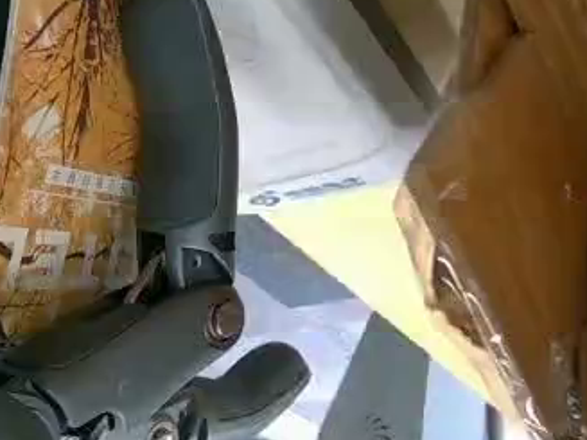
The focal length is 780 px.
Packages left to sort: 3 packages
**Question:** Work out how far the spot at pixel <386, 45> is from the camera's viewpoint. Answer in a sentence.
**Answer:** The camera is 192 millimetres from the spot at pixel <386, 45>.

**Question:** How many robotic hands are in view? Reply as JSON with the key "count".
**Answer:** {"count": 1}

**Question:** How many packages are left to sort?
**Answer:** There are 3 packages left to sort.

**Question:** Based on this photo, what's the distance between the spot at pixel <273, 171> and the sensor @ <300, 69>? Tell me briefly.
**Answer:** ~45 millimetres

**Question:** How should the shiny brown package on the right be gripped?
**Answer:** Gently but firmly, without tearing the wrapping

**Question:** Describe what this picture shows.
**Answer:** A dark grey robotic hand is beside an orange printed package on the left, with a shiny brown wrapped package on the right and a white, yellow and grey printed surface behind them.

